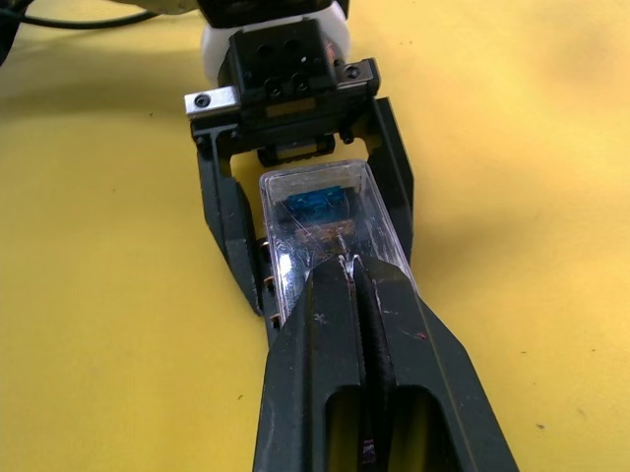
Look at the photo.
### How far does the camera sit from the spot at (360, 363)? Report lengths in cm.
6.1 cm.

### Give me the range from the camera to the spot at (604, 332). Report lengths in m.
0.137 m.

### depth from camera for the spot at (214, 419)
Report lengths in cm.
12.4 cm.

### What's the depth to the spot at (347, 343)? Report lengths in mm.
64 mm.

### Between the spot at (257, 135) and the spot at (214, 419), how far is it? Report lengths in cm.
10.9 cm.

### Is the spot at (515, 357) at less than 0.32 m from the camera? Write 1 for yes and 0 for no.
1

